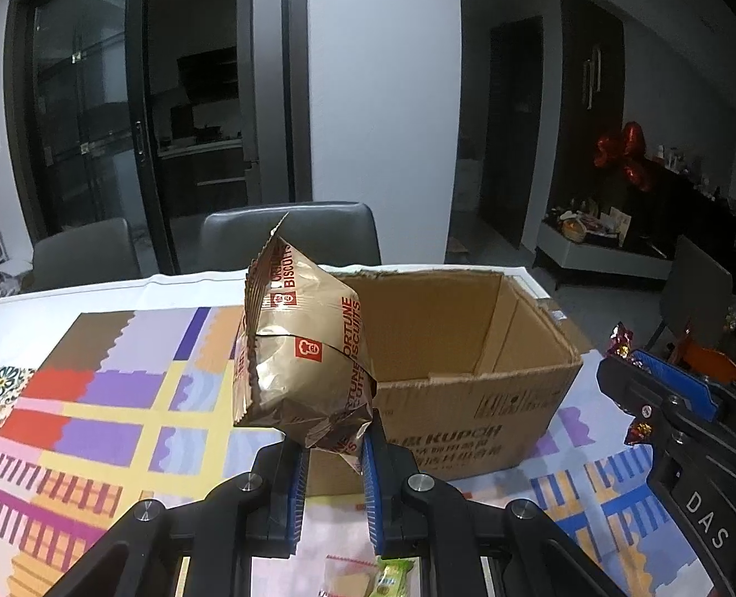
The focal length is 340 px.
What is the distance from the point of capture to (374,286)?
32.9 centimetres

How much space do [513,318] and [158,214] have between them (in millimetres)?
1581

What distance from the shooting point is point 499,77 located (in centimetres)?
267.5

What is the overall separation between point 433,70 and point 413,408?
53.46 inches

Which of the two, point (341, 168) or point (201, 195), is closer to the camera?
point (341, 168)

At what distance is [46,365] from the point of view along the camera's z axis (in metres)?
0.375

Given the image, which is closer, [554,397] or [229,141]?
[554,397]

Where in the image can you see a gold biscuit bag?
(300, 355)

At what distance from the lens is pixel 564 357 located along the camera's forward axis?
0.250 m

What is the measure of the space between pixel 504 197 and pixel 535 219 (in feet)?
2.016

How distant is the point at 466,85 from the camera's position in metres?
2.976

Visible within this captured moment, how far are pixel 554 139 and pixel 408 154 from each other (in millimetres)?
1571

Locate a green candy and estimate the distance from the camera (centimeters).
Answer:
(388, 584), 19.7 centimeters

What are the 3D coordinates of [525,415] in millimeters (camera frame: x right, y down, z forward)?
(130, 91, 242)

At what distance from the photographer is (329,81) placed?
3.621 feet

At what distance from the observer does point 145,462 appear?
10.87 inches

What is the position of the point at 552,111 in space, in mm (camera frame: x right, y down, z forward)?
(1408, -1423, 2007)

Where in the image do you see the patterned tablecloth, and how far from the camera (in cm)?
[78, 410], 31.5 cm

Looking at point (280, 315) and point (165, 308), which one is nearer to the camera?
point (280, 315)

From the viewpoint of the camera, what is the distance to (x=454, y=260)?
1.926 meters
